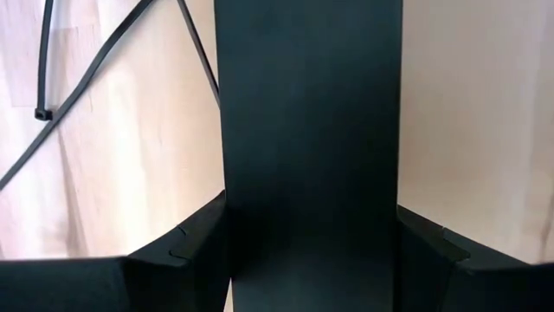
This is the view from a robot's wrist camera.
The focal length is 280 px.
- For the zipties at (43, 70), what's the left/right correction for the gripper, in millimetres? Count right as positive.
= -163
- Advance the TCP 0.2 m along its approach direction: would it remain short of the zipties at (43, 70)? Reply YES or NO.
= NO
